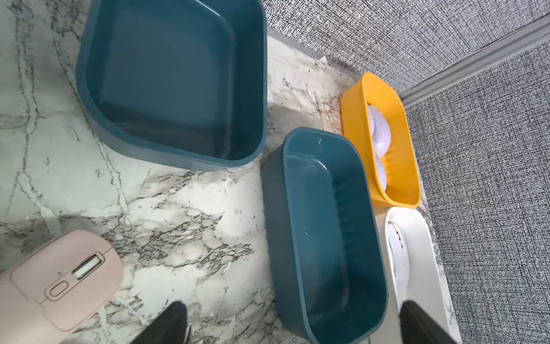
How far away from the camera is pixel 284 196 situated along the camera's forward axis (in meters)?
0.279

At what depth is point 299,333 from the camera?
267mm

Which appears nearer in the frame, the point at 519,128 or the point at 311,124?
the point at 311,124

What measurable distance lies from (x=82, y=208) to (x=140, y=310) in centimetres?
9.4

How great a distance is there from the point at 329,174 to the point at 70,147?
0.322 m

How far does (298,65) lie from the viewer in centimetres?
44.6

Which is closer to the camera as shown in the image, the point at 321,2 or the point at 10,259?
the point at 10,259

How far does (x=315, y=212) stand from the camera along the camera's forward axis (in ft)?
1.254

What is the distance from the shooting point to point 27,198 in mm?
202

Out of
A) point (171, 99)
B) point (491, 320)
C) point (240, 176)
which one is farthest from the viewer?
point (491, 320)

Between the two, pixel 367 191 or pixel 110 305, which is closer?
pixel 110 305

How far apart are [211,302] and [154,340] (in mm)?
203

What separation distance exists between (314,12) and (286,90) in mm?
151

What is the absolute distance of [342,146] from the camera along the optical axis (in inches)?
14.76

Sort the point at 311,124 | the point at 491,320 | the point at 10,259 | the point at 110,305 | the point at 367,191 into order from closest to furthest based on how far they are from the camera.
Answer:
the point at 10,259 < the point at 110,305 < the point at 367,191 < the point at 311,124 < the point at 491,320

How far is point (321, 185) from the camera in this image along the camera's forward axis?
40.4cm

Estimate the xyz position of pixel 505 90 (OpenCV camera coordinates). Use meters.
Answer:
(0.554, -0.184, 0.582)

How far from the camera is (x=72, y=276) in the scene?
183mm

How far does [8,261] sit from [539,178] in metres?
0.845

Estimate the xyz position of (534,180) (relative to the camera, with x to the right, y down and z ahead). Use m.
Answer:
(0.581, 0.018, 0.540)

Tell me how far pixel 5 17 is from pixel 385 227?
460mm

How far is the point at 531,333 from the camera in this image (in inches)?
21.09

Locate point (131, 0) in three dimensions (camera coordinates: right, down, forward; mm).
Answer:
(-154, -174, 284)
